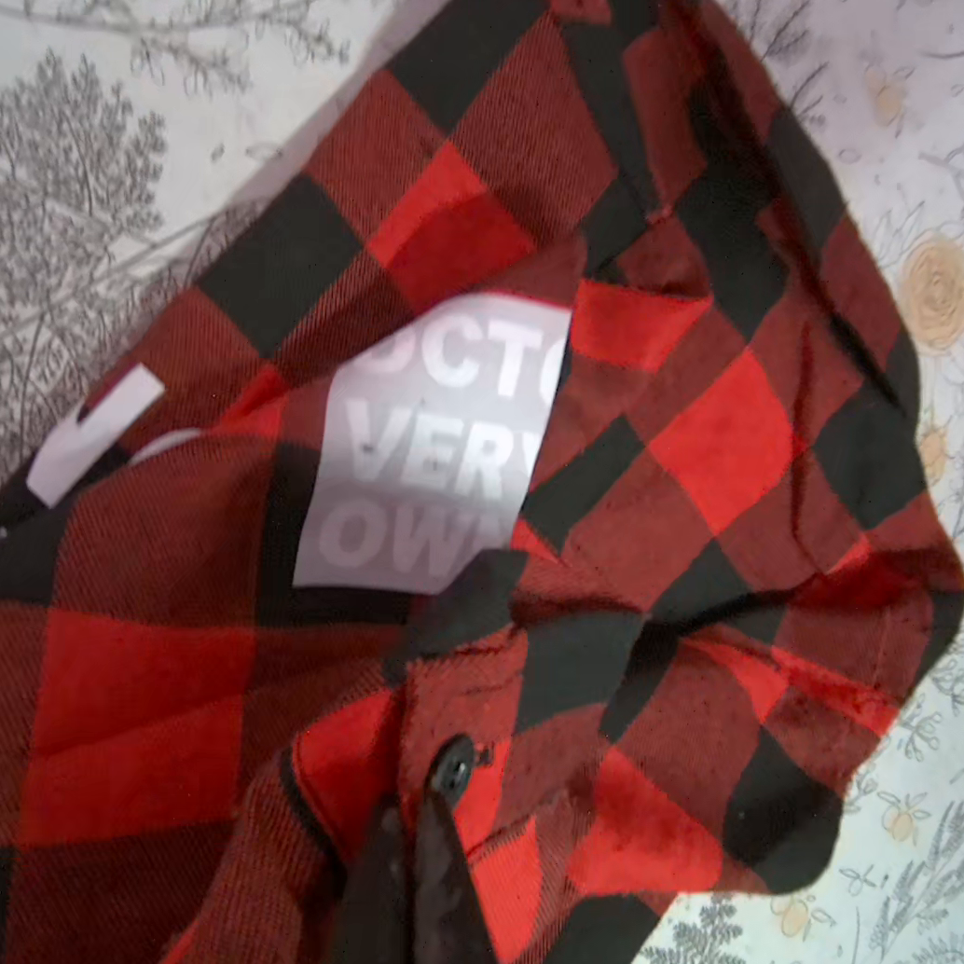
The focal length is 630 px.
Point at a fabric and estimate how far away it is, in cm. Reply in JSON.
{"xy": [61, 787], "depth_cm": 12.2}
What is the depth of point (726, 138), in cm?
18.7
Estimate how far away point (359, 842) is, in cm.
8.8
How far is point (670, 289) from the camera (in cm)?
17.5
